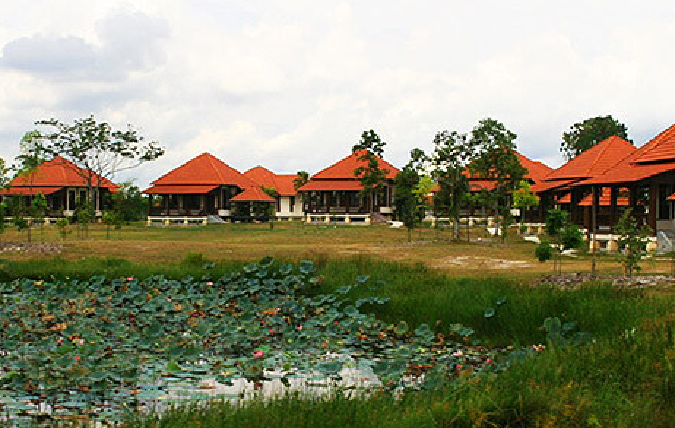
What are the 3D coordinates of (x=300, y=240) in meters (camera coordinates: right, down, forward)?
(-1.48, 1.04, 34.14)

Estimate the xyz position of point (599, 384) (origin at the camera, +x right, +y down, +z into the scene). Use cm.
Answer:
(258, 169, 871)

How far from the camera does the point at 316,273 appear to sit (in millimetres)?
18181

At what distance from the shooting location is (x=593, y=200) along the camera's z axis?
31.6 metres

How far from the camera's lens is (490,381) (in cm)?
853

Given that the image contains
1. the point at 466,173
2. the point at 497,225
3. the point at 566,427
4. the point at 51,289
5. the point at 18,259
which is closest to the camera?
the point at 566,427

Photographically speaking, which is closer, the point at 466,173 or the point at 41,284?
the point at 41,284

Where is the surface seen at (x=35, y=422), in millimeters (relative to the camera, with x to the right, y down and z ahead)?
(-2522, 1747, 7109)

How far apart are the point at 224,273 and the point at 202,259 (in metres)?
2.39

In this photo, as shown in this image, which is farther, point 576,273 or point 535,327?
point 576,273

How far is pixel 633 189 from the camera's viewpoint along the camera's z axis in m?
31.3

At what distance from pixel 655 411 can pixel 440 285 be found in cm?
816

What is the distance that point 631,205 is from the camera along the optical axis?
29.2m

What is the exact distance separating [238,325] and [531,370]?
16.6 ft

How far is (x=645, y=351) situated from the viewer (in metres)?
9.48

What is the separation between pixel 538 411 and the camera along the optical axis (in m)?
7.33

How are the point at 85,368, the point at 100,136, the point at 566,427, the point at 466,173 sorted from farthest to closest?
1. the point at 100,136
2. the point at 466,173
3. the point at 85,368
4. the point at 566,427

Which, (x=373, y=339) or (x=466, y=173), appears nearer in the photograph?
(x=373, y=339)

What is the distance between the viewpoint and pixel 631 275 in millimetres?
18793

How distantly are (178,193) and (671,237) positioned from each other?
35518 mm

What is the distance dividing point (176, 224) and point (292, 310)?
1571 inches

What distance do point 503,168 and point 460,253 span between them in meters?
7.89

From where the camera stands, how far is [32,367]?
8.94 m
